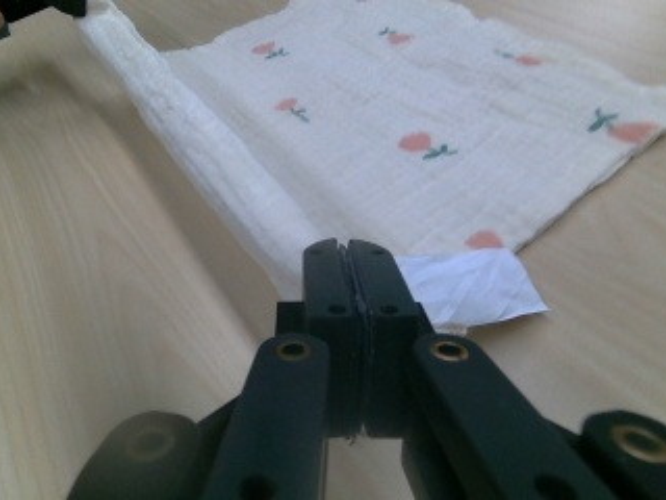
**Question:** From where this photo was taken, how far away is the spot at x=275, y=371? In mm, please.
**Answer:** 65 mm

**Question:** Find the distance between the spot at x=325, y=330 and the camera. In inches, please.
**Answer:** 3 in

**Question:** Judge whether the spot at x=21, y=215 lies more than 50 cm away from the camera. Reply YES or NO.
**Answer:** NO

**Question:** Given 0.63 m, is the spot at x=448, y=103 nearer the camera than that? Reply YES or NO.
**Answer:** YES

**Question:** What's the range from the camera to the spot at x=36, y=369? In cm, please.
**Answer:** 18 cm

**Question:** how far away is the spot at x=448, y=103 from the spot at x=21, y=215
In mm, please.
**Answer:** 250 mm

